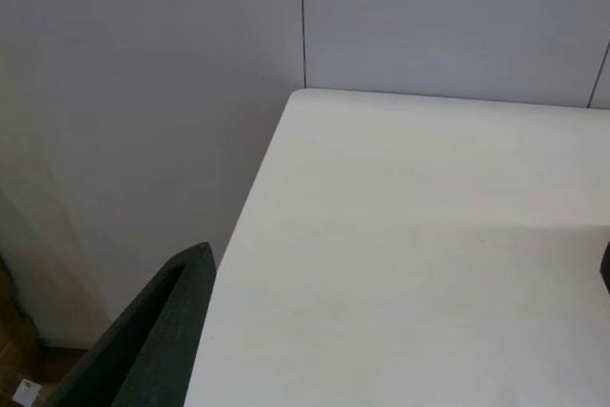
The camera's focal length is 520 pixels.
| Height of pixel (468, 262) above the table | 0.0 cm. |
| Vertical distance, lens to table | 28.6 cm. |
